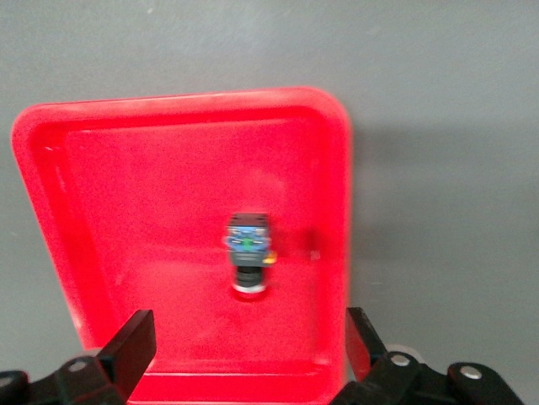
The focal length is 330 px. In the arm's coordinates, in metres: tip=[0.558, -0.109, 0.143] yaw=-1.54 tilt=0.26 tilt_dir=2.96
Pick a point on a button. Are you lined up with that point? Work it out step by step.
Button: pixel (248, 253)
Spot straight below the gripper: (267, 231)
Offset right in the picture ~ -0.017 m
Offset up in the picture ~ -0.018 m
Picture right, in the arm's axes = (cos(yaw), sin(yaw)) = (cos(-1.54), sin(-1.54)) = (0.031, -1.000)
Picture up, in the arm's axes = (-sin(yaw), cos(yaw)) = (1.000, 0.031)
Move = offset right * picture right + offset up * picture up = -0.017 * (0.031, -1.000) + (-0.018) * (1.000, 0.031) = (-0.019, 0.016) m
New position = tip + move = (0.558, -0.109) + (-0.019, 0.016) = (0.539, -0.093) m
Distance to move = sqrt((-0.019)**2 + 0.016**2) = 0.025 m
Lined up (within 0.02 m)? 0.025 >= 0.02, so no
